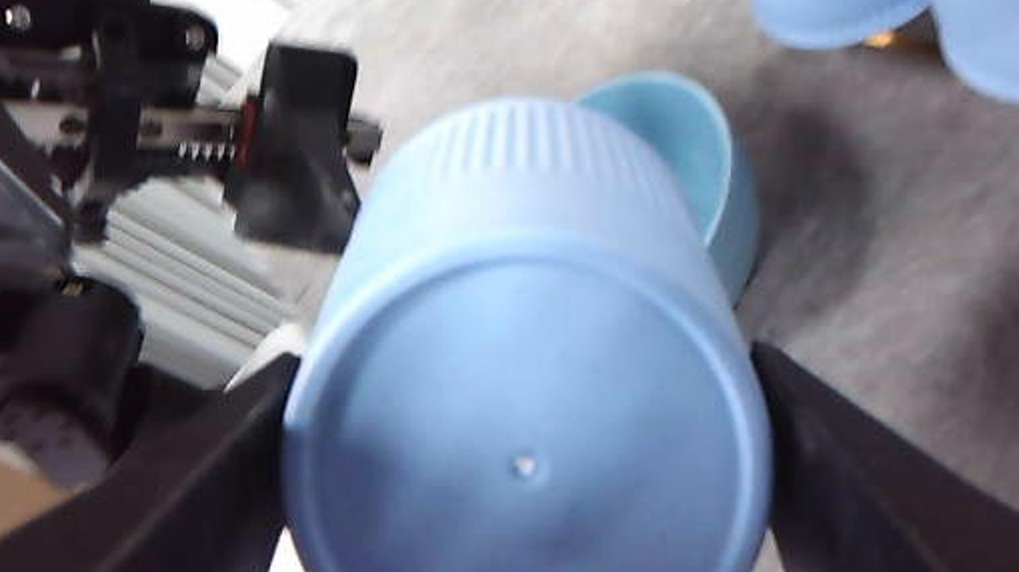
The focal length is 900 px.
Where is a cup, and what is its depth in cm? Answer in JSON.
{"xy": [527, 425], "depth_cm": 10.1}
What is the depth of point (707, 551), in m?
0.102
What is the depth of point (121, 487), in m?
0.086
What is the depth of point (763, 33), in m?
0.404
